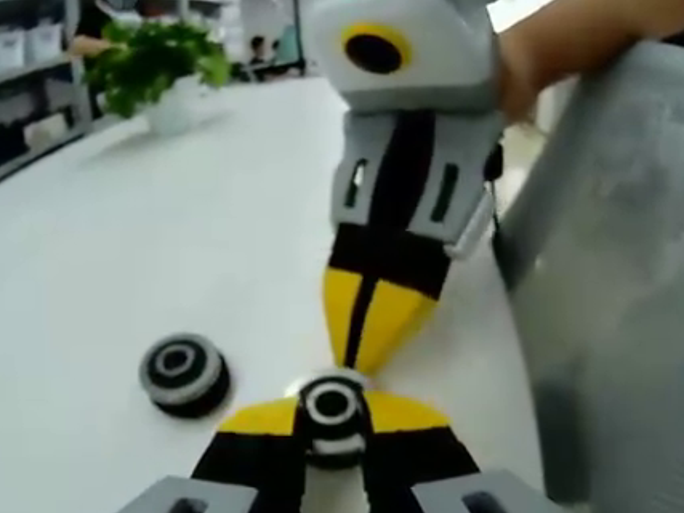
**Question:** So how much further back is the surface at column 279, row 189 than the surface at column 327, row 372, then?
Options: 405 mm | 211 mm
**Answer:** 211 mm

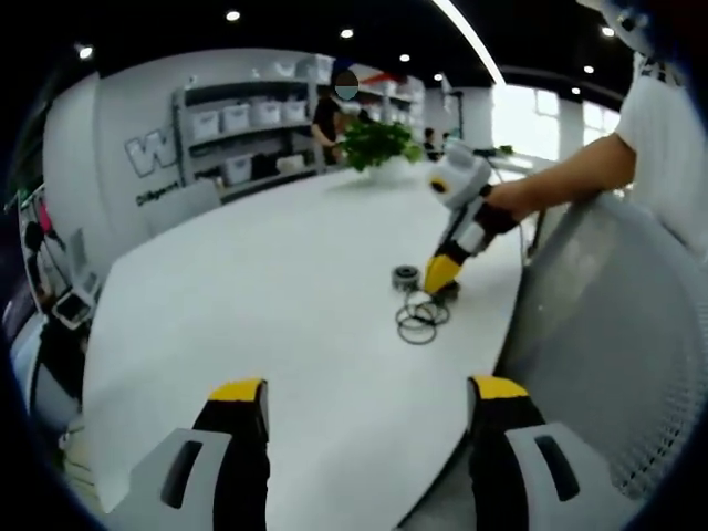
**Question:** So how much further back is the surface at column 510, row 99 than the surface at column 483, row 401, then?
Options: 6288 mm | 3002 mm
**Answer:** 3002 mm

